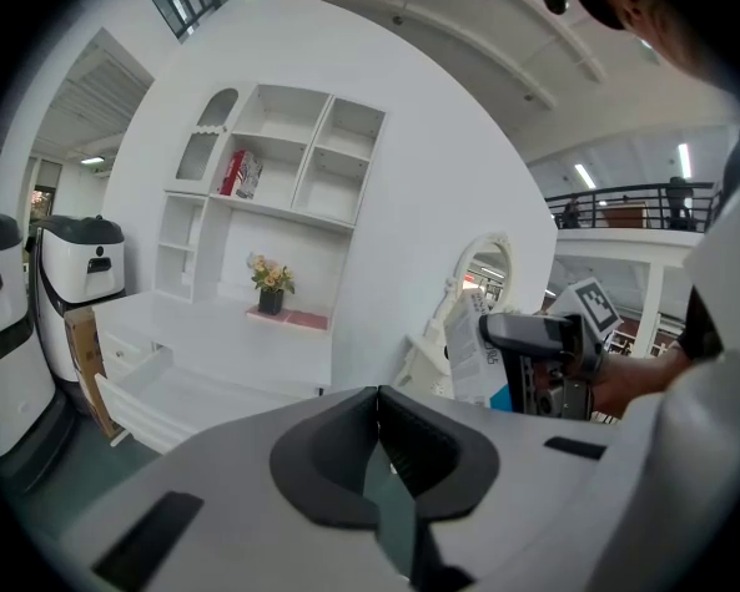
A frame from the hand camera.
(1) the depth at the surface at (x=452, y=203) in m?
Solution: 1.103 m
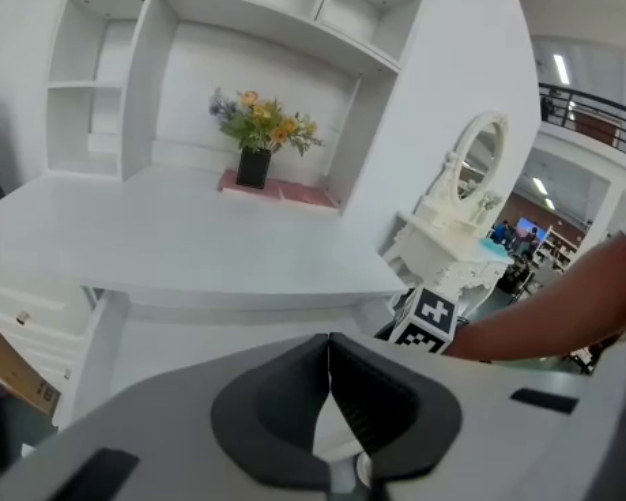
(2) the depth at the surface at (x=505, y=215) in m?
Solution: 4.763 m
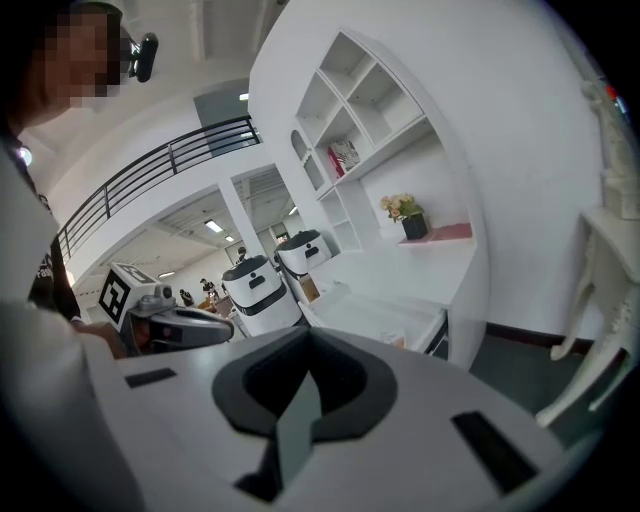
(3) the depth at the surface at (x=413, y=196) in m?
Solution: 0.777 m
